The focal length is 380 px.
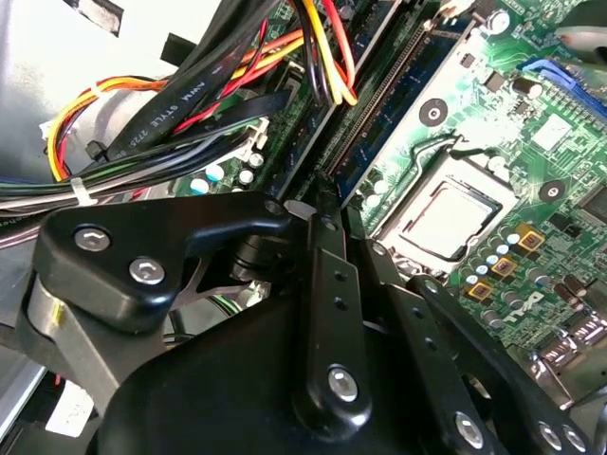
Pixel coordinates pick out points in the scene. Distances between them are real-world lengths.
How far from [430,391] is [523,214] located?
14.7cm

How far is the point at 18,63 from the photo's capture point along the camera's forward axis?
160 millimetres

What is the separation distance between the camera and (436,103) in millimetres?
154

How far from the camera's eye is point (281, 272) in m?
0.112

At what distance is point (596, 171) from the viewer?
173 millimetres

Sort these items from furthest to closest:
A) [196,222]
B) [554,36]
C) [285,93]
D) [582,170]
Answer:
1. [582,170]
2. [554,36]
3. [285,93]
4. [196,222]

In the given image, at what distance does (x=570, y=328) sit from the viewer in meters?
0.224

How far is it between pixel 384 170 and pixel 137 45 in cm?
10.8

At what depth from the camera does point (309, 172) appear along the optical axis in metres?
0.166

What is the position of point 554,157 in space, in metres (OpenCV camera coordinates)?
(0.114, -0.031, 0.169)

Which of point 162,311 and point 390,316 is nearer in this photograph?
point 162,311

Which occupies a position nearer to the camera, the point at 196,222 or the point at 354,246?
the point at 196,222

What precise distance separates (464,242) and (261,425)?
0.156 metres

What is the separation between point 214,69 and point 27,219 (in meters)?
0.066

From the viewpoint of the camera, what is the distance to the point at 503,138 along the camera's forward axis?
0.163m

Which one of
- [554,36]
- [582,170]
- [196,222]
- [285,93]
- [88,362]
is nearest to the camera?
[88,362]

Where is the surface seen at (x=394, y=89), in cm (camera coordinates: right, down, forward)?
(3.6, -5.4, 14.8)

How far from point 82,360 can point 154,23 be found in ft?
0.271

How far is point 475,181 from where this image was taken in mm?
169

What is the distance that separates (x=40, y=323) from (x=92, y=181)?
3.9 cm

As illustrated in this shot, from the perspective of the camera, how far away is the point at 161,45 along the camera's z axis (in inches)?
3.94

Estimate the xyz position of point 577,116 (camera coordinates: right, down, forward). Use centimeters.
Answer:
(11.8, -4.7, 15.9)

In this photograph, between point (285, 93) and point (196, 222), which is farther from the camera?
point (285, 93)
